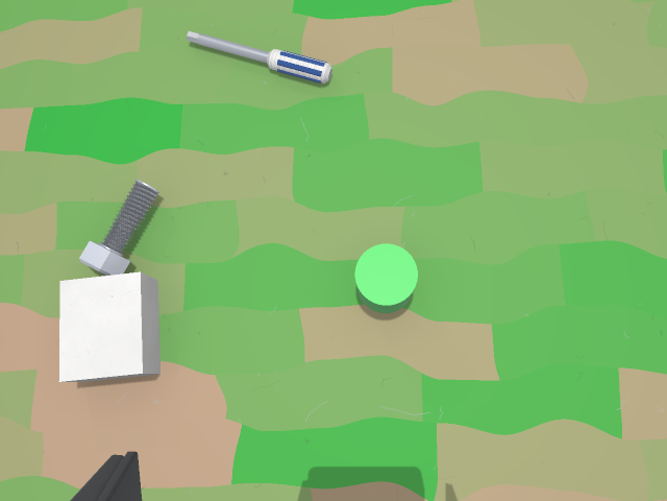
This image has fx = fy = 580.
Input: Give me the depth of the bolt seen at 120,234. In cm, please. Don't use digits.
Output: Forty-two centimetres
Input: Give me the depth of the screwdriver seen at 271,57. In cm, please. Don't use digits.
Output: Forty-five centimetres
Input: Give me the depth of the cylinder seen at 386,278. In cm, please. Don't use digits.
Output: Thirty-eight centimetres
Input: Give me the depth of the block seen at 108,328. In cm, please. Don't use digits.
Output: Forty centimetres
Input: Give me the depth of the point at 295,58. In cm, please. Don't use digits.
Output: Forty-five centimetres
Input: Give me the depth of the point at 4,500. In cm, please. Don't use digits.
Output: Forty-one centimetres
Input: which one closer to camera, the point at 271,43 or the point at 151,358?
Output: The point at 151,358
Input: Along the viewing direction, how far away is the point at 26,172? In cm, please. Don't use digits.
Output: Forty-six centimetres
